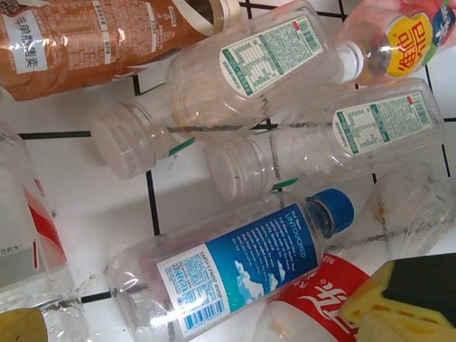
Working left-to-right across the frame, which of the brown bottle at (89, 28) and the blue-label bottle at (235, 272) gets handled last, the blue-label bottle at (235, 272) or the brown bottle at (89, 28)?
the blue-label bottle
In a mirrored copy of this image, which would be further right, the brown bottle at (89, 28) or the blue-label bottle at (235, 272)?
the brown bottle
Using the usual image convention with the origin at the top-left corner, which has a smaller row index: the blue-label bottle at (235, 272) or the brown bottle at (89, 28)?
the brown bottle
